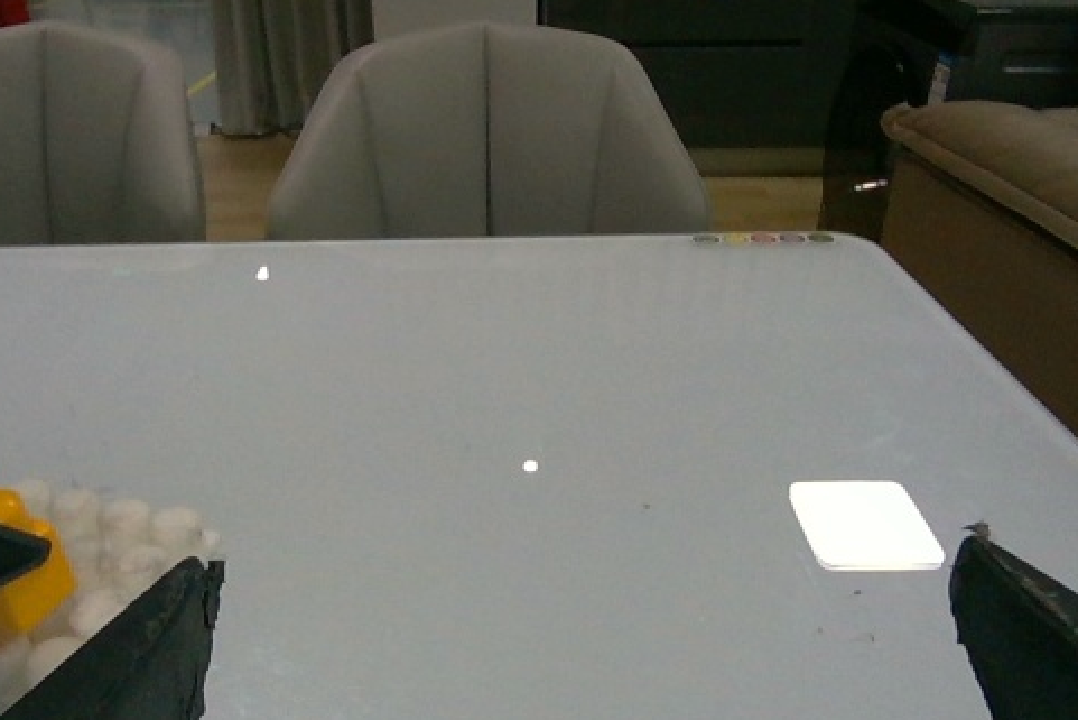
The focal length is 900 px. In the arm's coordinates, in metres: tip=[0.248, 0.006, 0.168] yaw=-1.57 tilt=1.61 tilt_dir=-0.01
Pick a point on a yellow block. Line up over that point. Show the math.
Yellow block: pixel (36, 591)
Going straight down, the gripper lands: below the image
Gap right in the image ≈ -0.205 m
Gap up in the image ≈ 0.220 m
Image right, in the arm's axes = (cos(yaw), sin(yaw)) = (cos(-1.57), sin(-1.57)) = (0.001, -1.000)
Image up, in the arm's axes = (-sin(yaw), cos(yaw)) = (1.000, 0.001)
Move = gap right * image right + gap up * image up = -0.205 * (0.001, -1.000) + 0.220 * (1.000, 0.001) = (0.220, 0.205) m
Goal = tip + move = (0.248, 0.006) + (0.220, 0.205) = (0.468, 0.211) m
Length of the move = sqrt(0.220^2 + 0.205^2) = 0.301 m
Lined up before moving (within 0.02 m)? 0.301 >= 0.02, so no
